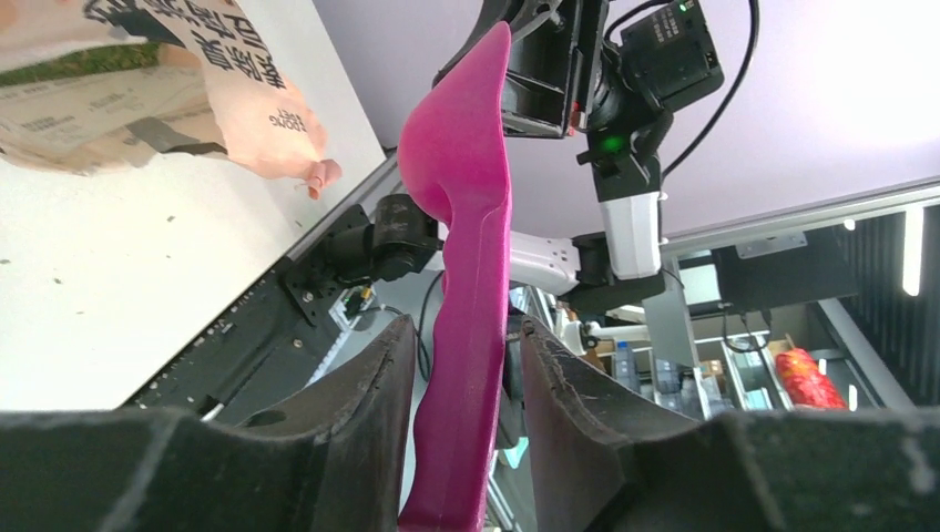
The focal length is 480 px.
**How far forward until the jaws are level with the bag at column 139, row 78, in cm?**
Roughly 23.7 centimeters ahead of the tips.

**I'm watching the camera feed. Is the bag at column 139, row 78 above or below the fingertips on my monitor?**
In the photo, the bag at column 139, row 78 is above the fingertips.

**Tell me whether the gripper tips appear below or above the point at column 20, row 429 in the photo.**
In the photo, the gripper tips are above the point at column 20, row 429.

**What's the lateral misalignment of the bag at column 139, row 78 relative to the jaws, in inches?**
9.2 inches to the left, roughly.

